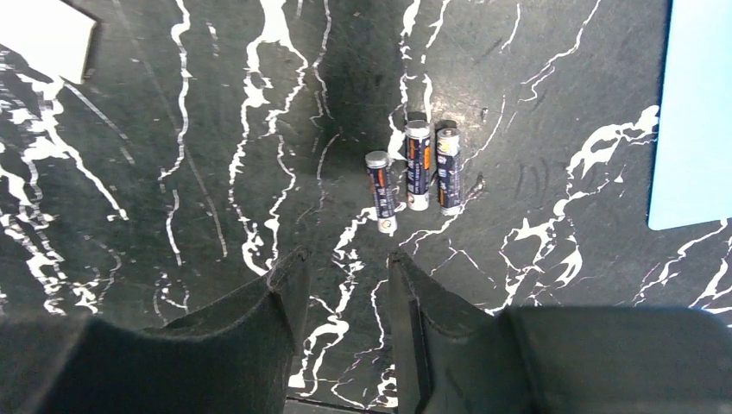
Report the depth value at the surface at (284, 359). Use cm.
10.0
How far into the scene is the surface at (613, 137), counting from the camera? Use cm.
16.6
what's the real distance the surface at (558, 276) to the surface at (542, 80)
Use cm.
11.9
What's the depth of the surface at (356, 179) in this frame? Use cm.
18.3
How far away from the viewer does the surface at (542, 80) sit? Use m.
0.153
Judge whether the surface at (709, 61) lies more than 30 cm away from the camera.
No
